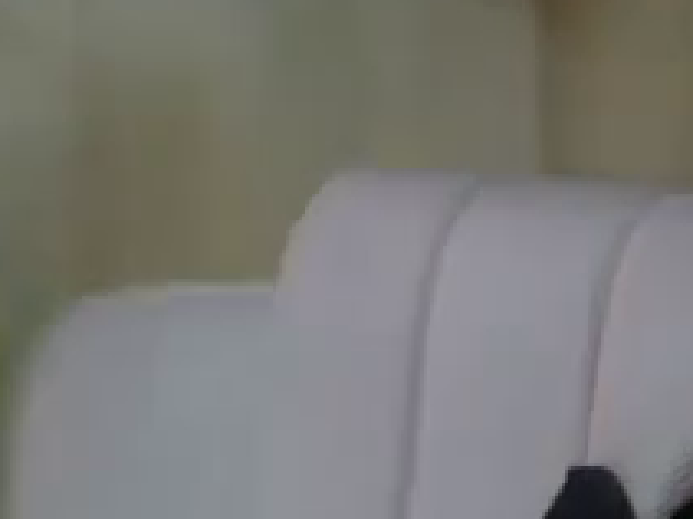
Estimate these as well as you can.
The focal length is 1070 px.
### Less than 800 millimeters between the lens and pixel [77, 113]? Return a boolean.
True

### How far is pixel [106, 146] from me, looking through this camera? Tell me briefly.
292 millimeters from the camera.

### Let me know the depth of pixel [491, 18]. Answer in a sentence.
That's 229 millimeters.

### Do you think pixel [90, 60] or pixel [661, 300] is closer to the camera? Answer in a sentence.
I'd say pixel [661, 300].

